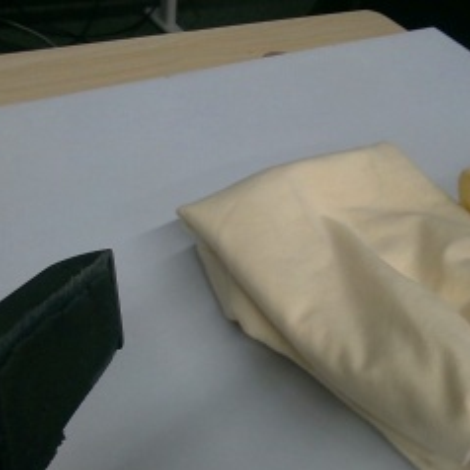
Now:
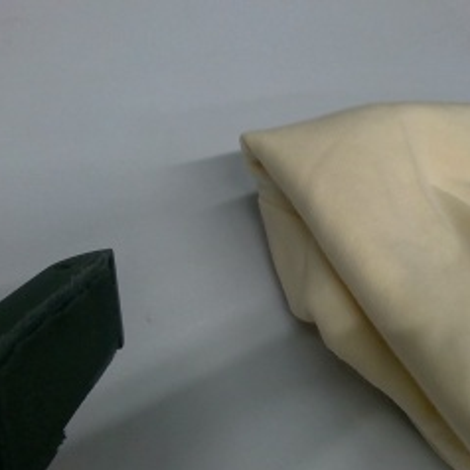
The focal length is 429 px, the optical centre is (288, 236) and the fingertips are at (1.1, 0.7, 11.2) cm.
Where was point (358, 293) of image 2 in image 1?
[254, 296]
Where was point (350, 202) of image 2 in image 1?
[246, 240]
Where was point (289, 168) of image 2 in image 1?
[205, 226]
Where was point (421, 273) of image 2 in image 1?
[297, 277]
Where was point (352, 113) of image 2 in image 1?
[250, 179]
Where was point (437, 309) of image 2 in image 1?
[305, 298]
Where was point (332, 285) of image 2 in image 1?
[241, 294]
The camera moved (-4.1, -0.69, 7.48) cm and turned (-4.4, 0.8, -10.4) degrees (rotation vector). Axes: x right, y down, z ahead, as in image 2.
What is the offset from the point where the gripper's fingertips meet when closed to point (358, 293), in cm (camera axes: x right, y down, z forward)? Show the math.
Same point in image 1: (254, 296)
Lens distortion: small
Corrected for the turn = (254, 296) rotated by (4.4, -0.8, 10.4) degrees = (241, 255)
Disparity in x = 241 - 358 = -117 px
Pixels from centre = 241 - 288 = -47 px
Depth = (focal length × move right - pixels from centre × move ahead) / disparity = (429 × (-4.1) - (-47) × 7.48) / (-117) = (-1758.9 - (-351.56)) / (-117) = -1407.34 / (-117) = 12.0 cm
Right of the camera = (x - centre x) × depth / focal length = (358 - 288) × 12.0 / 429 = 2.0 cm
Down from the camera = (y - centre y) × depth / focal length = (293 - 236) × 12.0 / 429 = 1.6 cm
Offset = (right, down, depth) - fingertips = (2.0, 1.6, 12.0) - (1.1, 0.7, 11.2) = (0.9, 0.9, 0.8) cm
Would closing now pinch that exact spot? maybe
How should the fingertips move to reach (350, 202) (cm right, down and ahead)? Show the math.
Same point in image 1: (246, 240)
Lens distortion: small
Corrected for the turn = (246, 240) rotated by (4.4, -0.8, 10.4) degrees = (243, 199)
Disparity in x = 243 - 350 = -107 px
Pixels from centre = 243 - 288 = -45 px
Depth = (focal length × move right - pixels from centre × move ahead) / disparity = (429 × (-4.1) - (-45) × 7.48) / (-107) = (-1758.9 - (-336.6)) / (-107) = -1422.3 / (-107) = 13.3 cm
Right of the camera = (x - centre x) × depth / focal length = (350 - 288) × 13.3 / 429 = 1.9 cm
Down from the camera = (y - centre y) × depth / focal length = (202 - 236) × 13.3 / 429 = -1.1 cm
Offset = (right, down, depth) - fingertips = (1.9, -1.1, 13.3) - (1.1, 0.7, 11.2) = (0.8, -1.8, 2.1) cm
Would closing now pinch that exact spot? no
